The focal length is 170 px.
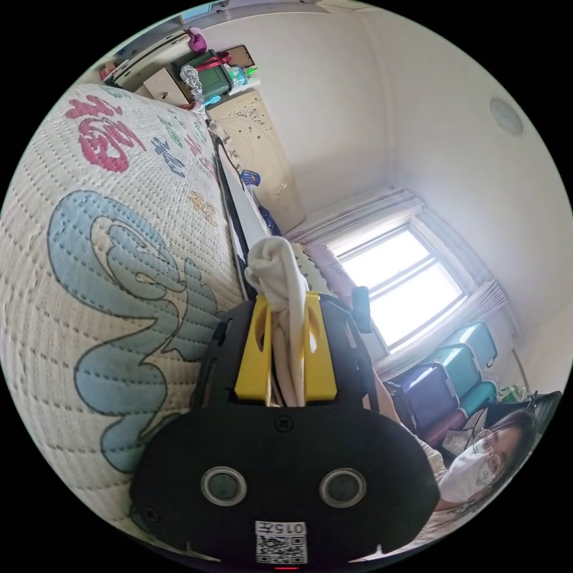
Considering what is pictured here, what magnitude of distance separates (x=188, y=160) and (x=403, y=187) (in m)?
4.165

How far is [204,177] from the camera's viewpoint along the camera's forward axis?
367mm

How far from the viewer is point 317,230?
2.965 meters

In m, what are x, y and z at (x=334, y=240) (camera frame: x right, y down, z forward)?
(0.754, -0.885, 2.695)

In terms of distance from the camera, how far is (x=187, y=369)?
4.23 inches

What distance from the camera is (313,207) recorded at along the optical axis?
10.597 feet

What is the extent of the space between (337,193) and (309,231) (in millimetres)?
1107

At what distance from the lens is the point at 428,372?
1173 mm

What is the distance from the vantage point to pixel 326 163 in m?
2.430

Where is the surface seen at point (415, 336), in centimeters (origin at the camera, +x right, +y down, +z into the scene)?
(193.9, 67.3, 209.9)

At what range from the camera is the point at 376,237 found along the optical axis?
2.960m

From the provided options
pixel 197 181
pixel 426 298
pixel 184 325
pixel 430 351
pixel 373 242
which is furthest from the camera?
pixel 373 242

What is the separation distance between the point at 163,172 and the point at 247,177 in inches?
98.68

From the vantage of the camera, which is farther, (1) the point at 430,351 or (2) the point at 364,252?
(2) the point at 364,252

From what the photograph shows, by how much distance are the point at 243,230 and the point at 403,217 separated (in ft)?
11.117

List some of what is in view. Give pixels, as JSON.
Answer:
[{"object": "person", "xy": [483, 459]}, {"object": "bright window", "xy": [406, 286]}, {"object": "white shirt", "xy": [273, 259]}, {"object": "quilted bedspread", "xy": [113, 250]}]

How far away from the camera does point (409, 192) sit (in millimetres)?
2622
